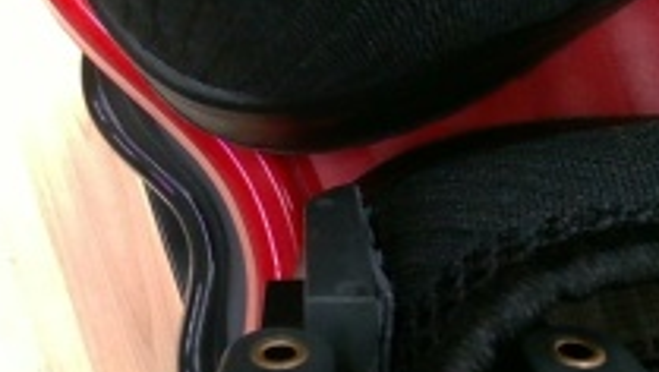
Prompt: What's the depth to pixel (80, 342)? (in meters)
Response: 0.439 m

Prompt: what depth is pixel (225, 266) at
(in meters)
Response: 0.351 m

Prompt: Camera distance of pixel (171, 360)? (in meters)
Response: 0.452 m

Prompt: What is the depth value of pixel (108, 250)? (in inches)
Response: 17.6 in

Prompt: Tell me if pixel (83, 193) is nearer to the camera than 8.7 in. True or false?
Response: false

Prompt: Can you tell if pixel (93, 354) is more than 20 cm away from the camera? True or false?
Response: true

